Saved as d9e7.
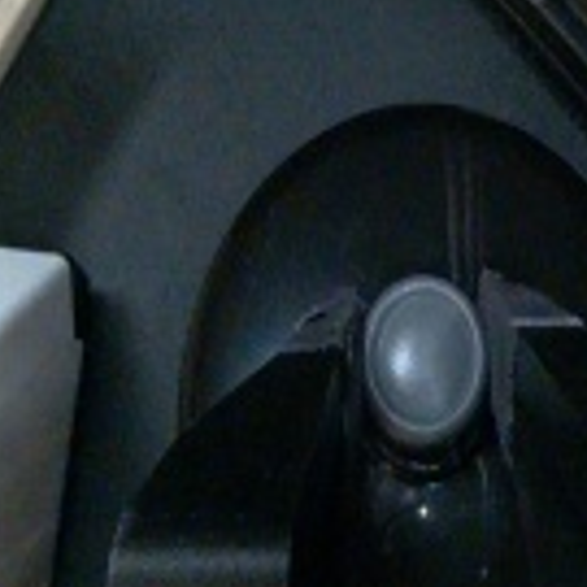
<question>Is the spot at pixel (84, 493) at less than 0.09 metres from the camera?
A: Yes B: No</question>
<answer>B: No</answer>
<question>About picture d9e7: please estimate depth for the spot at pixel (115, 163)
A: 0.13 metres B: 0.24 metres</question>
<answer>B: 0.24 metres</answer>
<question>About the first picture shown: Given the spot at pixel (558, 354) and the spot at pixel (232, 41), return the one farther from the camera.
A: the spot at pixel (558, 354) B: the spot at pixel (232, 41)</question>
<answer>B: the spot at pixel (232, 41)</answer>
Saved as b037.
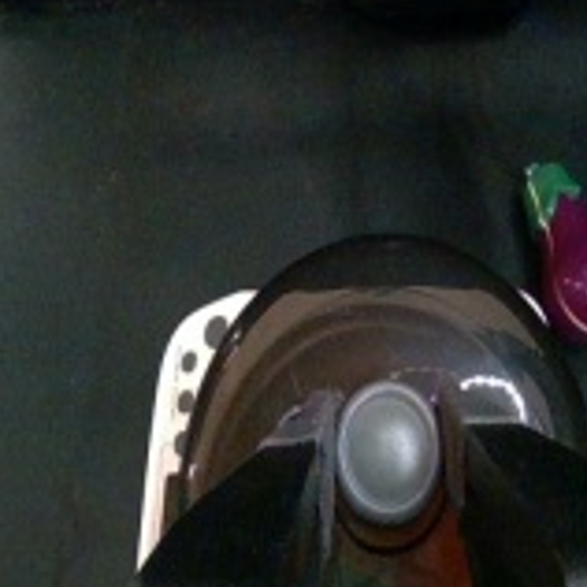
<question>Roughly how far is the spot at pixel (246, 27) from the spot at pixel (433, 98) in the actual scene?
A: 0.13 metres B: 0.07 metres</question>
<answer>A: 0.13 metres</answer>
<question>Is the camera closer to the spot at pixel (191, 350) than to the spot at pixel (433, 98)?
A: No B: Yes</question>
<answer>B: Yes</answer>
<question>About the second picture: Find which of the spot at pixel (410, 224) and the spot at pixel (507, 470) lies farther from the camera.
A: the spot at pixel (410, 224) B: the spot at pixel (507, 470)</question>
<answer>A: the spot at pixel (410, 224)</answer>
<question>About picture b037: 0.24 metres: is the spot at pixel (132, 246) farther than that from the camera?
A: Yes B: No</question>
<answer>A: Yes</answer>
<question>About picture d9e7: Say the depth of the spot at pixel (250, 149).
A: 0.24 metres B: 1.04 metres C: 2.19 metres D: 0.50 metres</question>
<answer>A: 0.24 metres</answer>
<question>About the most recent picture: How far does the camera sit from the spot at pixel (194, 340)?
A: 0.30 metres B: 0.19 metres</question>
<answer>A: 0.30 metres</answer>
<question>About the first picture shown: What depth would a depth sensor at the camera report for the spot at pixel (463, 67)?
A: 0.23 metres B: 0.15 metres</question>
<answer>A: 0.23 metres</answer>
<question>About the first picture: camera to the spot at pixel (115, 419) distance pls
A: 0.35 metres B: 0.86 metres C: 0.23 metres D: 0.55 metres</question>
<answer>C: 0.23 metres</answer>
